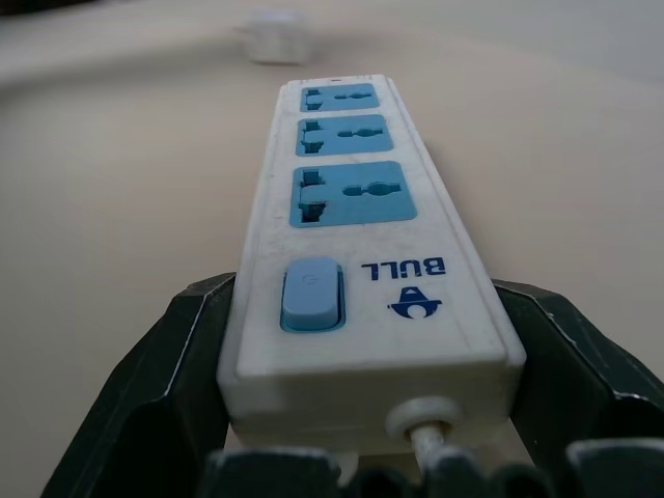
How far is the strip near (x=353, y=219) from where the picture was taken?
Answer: 9.9 centimetres
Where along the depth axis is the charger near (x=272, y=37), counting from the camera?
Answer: 30.0 centimetres
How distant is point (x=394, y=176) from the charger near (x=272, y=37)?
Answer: 23.6 centimetres
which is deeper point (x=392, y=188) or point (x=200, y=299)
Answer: Point (x=392, y=188)
